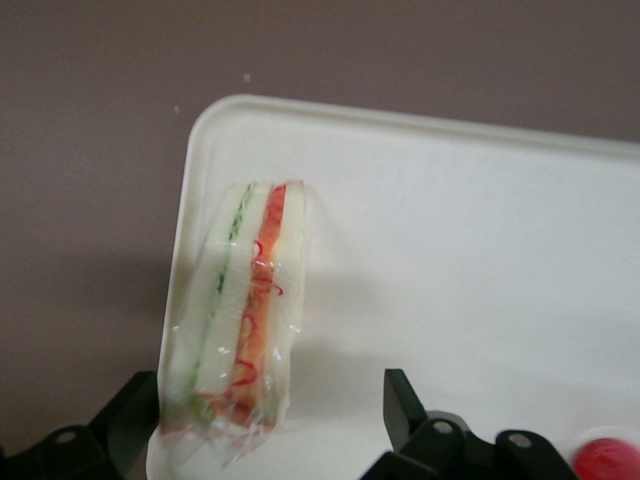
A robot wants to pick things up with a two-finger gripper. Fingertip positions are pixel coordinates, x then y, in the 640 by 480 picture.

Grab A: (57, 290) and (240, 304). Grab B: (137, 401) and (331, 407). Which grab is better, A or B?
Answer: B

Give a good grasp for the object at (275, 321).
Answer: [[132, 346], [327, 355]]

